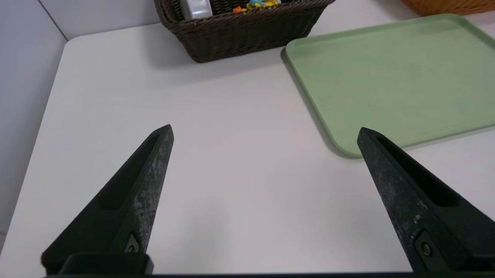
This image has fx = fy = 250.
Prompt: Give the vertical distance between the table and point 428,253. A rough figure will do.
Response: Approx. 21 cm

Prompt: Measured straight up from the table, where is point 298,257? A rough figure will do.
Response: Approx. 0 cm

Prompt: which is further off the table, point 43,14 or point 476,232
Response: Point 476,232

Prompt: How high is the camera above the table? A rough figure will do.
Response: Approx. 30 cm

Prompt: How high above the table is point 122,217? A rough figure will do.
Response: Approx. 23 cm

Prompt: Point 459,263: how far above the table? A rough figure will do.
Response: Approx. 22 cm

